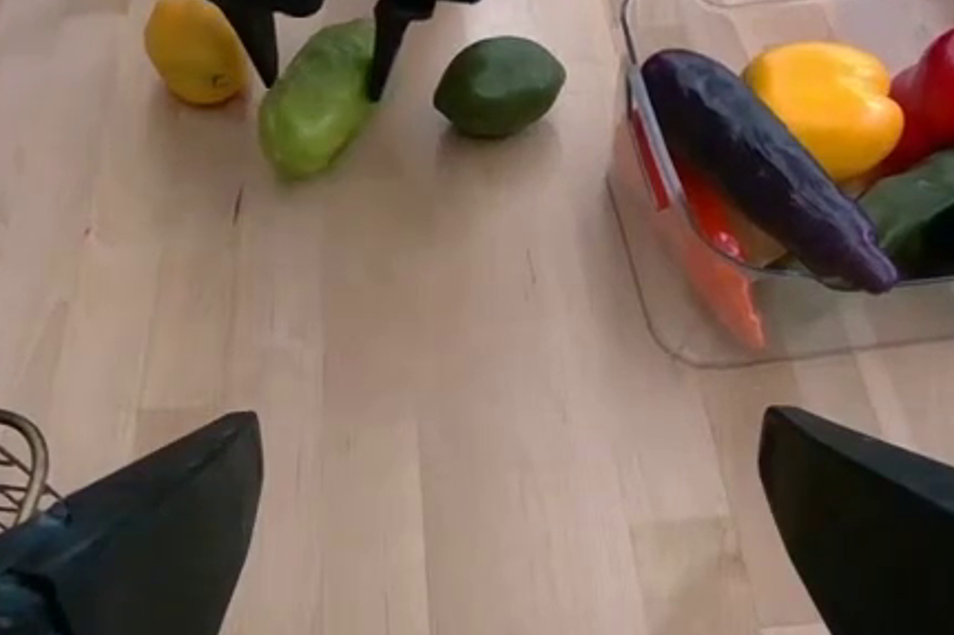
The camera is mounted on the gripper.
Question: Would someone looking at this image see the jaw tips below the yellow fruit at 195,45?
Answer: yes

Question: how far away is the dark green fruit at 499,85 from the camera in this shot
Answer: approximately 15.6 in

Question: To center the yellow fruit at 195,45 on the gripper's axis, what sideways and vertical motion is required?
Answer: left by 5.9 in; up by 2.6 in

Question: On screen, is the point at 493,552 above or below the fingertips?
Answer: below

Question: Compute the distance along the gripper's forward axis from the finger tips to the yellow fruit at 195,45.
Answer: approximately 14.1 in

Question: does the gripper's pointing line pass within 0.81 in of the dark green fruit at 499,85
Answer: no

